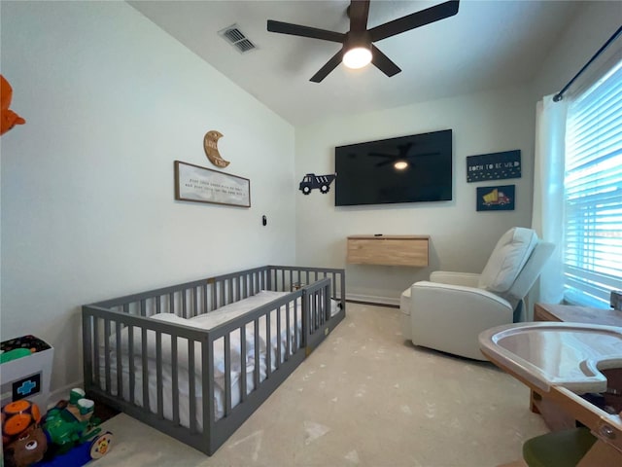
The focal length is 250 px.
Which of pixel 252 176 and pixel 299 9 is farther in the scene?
pixel 252 176

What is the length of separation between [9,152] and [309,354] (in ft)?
7.18

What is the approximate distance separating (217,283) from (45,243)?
1.28 metres

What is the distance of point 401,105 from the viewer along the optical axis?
10.5 ft

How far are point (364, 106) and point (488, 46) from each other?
54.2 inches

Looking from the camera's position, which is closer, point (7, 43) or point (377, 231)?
point (7, 43)

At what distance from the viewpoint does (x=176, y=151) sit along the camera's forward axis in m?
2.09

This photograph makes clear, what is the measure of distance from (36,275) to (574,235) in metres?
3.51

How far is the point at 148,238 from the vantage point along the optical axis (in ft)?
6.20

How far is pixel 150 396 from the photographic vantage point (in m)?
1.32

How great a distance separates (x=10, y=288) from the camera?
4.14 ft

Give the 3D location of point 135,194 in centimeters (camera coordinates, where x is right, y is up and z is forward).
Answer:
(-129, 29, 181)

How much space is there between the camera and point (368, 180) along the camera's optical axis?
337 cm

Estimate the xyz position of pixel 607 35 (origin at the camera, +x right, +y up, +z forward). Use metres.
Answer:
(1.80, 1.20, 1.49)

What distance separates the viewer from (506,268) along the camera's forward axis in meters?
1.80

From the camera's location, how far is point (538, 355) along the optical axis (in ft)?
2.36

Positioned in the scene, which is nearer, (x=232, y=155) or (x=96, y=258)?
(x=96, y=258)

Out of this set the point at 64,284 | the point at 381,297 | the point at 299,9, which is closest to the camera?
the point at 64,284

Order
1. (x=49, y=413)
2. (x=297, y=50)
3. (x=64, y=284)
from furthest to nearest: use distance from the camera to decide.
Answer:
1. (x=297, y=50)
2. (x=64, y=284)
3. (x=49, y=413)

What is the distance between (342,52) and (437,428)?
2.43 meters

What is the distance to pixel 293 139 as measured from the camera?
384 cm

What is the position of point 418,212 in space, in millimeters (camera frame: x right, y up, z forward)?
(1395, 272, 3191)

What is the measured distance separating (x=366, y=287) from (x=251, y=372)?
233cm
